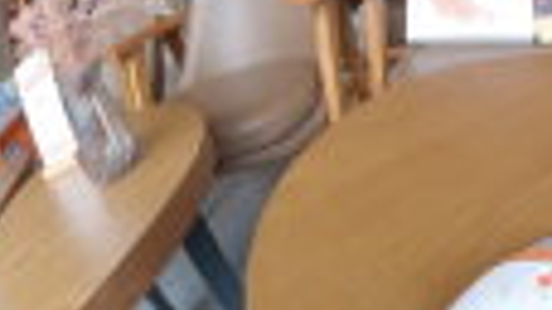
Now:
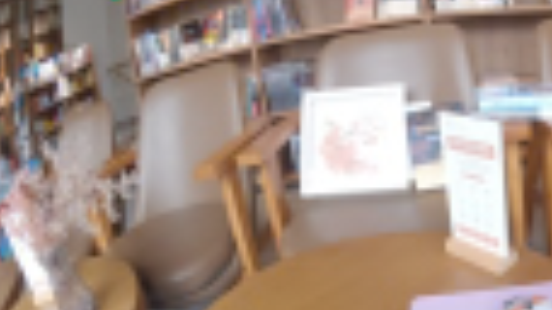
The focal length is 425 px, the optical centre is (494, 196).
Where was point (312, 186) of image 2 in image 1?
[419, 30]
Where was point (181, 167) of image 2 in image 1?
[245, 20]
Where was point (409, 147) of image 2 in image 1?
out of view
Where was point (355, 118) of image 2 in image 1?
out of view
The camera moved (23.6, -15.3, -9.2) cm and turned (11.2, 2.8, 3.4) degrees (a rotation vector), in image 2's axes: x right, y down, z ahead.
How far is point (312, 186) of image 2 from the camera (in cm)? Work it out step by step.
Match in image 1: (419, 30)
Lens distortion: too large to triangulate
Estimated depth: about 102.4 cm
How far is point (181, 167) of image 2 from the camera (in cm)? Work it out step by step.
Match in image 1: (245, 20)
Lens distortion: too large to triangulate
Estimated depth: about 103.6 cm
